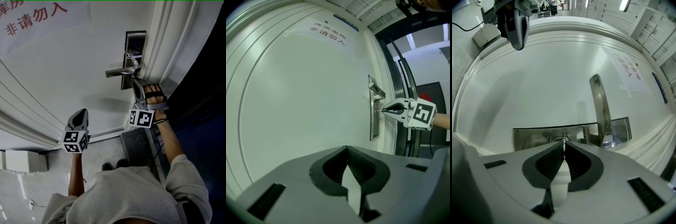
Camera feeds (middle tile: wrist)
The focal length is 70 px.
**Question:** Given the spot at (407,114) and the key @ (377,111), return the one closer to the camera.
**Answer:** The spot at (407,114)

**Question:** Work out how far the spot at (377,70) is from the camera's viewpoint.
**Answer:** Approximately 35.7cm

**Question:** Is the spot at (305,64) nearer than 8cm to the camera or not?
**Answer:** No

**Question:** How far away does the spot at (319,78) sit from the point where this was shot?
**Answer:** Approximately 18.4cm

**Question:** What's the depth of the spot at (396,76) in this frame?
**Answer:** Approximately 47.8cm

